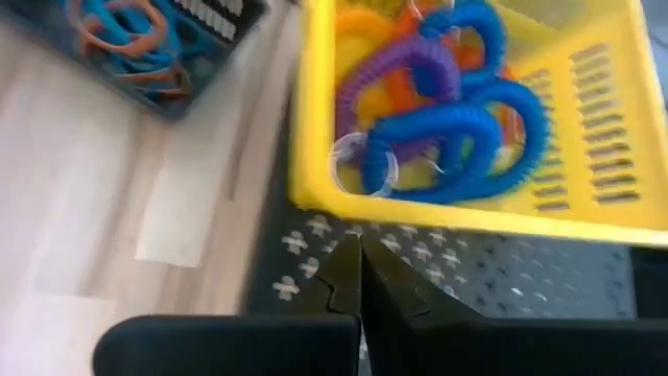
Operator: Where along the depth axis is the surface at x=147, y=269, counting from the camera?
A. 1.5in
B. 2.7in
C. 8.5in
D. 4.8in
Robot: C
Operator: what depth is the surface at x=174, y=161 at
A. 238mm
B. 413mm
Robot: A
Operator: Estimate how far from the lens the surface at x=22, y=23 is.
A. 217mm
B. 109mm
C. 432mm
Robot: A
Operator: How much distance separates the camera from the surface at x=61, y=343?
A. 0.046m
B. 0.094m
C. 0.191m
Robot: C
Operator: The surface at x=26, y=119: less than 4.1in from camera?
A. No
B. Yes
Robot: A
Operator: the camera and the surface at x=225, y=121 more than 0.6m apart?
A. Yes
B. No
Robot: B
